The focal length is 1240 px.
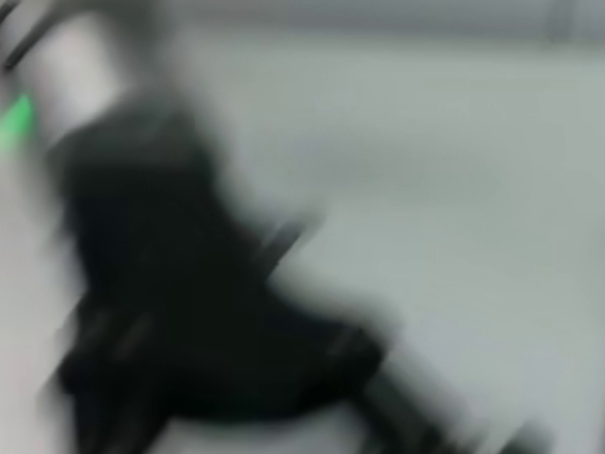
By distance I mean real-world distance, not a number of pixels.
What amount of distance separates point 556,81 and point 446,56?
0.220ft

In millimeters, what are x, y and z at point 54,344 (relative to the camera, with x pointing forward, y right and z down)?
(536, -104, 49)

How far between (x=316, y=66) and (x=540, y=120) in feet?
0.43

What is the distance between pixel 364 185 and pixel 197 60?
0.14 metres

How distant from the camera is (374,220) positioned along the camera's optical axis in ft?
1.99

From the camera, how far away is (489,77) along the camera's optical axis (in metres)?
0.72

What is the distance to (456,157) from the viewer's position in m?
0.65

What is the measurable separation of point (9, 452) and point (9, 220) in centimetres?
14.4

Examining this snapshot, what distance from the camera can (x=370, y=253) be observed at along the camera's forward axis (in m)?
0.59

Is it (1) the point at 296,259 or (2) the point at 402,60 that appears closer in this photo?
(1) the point at 296,259

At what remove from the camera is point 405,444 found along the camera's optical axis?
1.341 feet

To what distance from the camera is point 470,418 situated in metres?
0.51

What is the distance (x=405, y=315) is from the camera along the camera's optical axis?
1.821ft

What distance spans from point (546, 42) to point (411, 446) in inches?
17.56

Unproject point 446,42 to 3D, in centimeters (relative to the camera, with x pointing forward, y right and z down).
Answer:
(75.0, 8.7, -11.2)

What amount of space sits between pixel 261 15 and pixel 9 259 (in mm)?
297

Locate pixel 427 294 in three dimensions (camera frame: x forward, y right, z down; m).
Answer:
(0.565, 0.057, 0.031)

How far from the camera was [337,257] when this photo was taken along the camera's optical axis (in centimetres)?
58.4

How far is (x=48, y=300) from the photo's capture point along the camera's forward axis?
0.56 m
